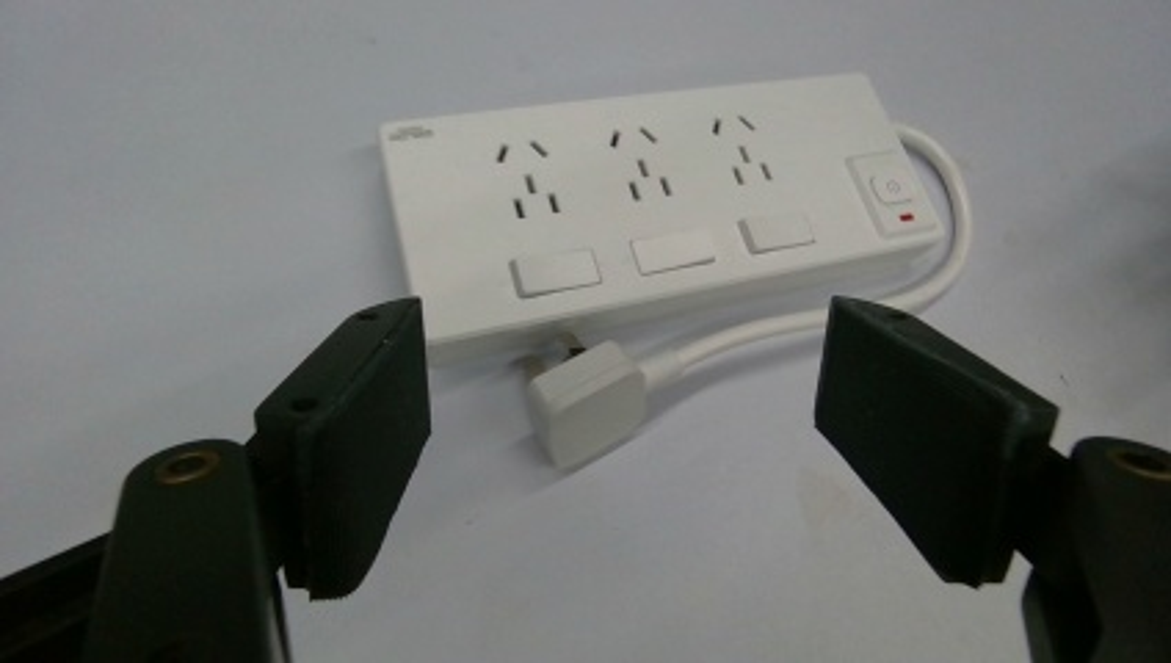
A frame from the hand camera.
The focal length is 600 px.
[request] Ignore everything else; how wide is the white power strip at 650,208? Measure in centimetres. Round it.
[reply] 9 cm
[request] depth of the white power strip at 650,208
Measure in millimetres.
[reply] 218 mm
